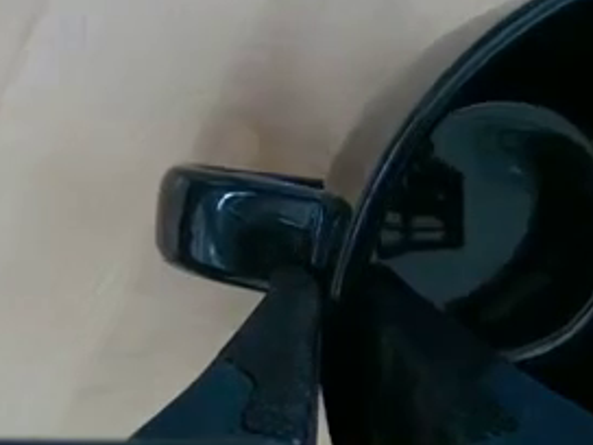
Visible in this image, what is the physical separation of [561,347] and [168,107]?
4.36 inches

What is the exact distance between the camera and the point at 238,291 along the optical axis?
182 mm

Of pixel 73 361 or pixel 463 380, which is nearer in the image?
pixel 463 380

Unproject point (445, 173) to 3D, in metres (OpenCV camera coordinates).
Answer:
(0.035, -0.012, 0.170)

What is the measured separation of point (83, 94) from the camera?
168 millimetres

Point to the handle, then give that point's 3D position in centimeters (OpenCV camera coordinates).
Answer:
(240, 217), at (-0.9, -0.1, 11.8)

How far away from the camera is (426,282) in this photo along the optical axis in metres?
0.176

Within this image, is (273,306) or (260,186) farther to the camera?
(260,186)

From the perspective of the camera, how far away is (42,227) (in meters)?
0.173

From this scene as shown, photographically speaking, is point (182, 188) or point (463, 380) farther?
point (182, 188)

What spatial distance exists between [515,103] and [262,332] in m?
0.109

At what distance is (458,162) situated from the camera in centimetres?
17.0

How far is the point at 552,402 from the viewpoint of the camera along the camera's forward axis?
68 millimetres

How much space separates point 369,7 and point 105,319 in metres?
0.102

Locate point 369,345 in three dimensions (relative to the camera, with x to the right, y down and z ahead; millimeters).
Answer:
(9, 15, 88)

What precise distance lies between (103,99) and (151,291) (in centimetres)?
5.0

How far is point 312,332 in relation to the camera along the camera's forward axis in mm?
83

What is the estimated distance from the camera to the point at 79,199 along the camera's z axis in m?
0.173
